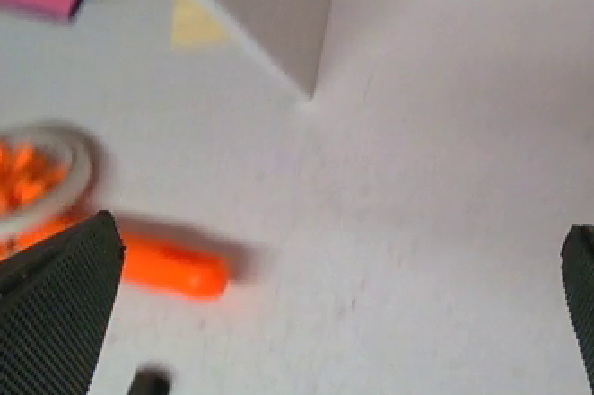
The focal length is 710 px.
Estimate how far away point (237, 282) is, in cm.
35.1
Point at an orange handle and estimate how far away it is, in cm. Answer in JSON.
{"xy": [157, 263], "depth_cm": 33.8}
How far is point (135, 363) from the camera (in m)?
0.357
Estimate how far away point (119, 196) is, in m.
0.406
